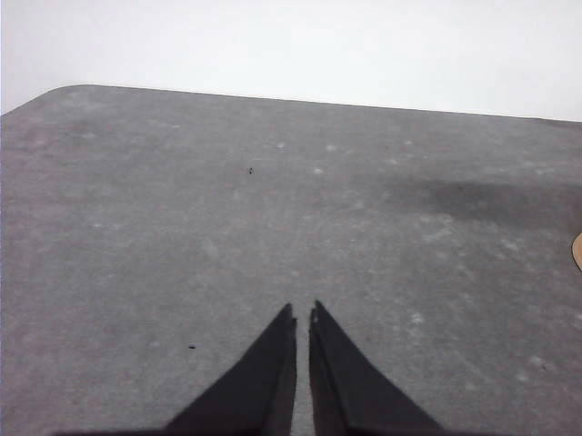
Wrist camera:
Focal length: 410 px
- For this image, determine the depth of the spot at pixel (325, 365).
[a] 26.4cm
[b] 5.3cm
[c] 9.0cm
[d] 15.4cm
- [c] 9.0cm
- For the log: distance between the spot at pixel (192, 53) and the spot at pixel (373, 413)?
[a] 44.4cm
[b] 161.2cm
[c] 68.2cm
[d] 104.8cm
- [c] 68.2cm
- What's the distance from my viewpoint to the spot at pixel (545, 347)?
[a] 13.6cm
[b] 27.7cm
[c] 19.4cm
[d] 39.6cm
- [b] 27.7cm
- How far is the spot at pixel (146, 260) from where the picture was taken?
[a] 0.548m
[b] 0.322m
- [b] 0.322m
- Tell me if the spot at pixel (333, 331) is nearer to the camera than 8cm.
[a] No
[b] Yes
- [a] No
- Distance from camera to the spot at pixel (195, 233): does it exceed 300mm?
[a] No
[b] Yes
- [b] Yes
